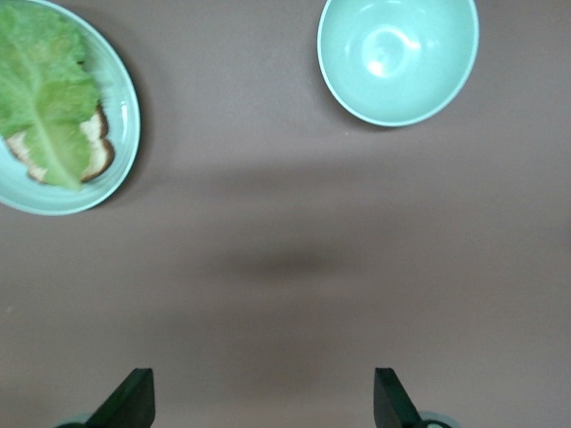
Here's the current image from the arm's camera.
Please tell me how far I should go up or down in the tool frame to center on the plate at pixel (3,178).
up by 10 cm

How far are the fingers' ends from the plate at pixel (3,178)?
38 cm

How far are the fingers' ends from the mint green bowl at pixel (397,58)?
32 cm

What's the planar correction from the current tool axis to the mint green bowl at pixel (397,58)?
right by 11 cm / up by 21 cm

